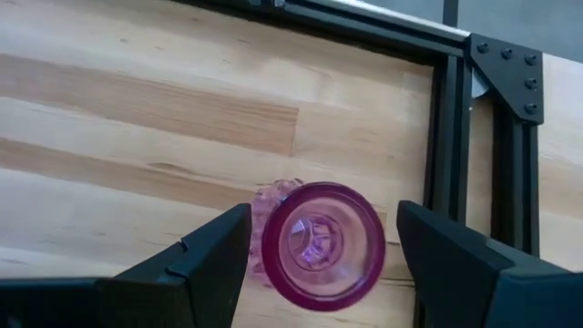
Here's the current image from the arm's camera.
Q: Let me check the distance from the surface at [328, 198] to the small vase seen at [321, 246]. I need it in cm.
A: 1.6 cm
Q: Depth of the surface at [291, 98] from the viewer in cm?
A: 21.4 cm
Q: Depth estimate for the small vase seen at [321, 246], please. I need it in cm.
A: 9.4 cm
Q: Tell me the distance from the camera to the surface at [404, 135]. I need it in cm.
A: 21.9 cm
